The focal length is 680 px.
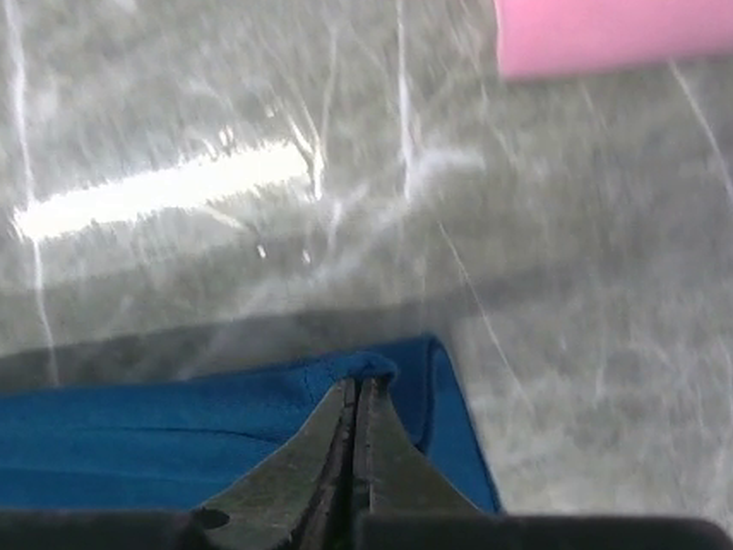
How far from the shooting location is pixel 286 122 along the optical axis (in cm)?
19.4

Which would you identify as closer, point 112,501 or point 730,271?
point 730,271

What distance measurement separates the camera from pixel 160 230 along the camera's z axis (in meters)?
0.208

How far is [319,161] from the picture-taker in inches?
7.66

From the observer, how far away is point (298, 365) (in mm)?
208

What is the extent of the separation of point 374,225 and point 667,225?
0.265 feet

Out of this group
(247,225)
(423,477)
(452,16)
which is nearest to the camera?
(423,477)

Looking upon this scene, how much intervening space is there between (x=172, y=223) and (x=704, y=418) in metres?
0.169

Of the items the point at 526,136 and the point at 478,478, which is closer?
the point at 526,136

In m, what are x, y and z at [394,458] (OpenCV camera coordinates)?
(0.004, 0.027, 0.097)

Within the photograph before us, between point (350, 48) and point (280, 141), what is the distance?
0.105 ft

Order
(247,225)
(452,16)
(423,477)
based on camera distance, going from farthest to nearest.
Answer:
(247,225) → (452,16) → (423,477)

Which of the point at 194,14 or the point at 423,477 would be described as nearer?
the point at 423,477

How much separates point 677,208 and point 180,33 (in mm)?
145

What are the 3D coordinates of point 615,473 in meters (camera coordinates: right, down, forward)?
(0.076, 0.061, 0.201)

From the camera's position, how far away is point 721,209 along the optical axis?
0.178 metres

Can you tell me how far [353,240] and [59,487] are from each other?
0.132m

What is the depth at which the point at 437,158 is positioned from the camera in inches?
7.42

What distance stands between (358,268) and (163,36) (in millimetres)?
85

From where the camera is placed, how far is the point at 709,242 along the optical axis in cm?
18.1

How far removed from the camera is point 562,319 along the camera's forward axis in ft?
0.632

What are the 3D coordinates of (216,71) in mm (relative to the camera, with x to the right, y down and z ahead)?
(-42, -57, 194)

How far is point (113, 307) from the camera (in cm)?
21.7
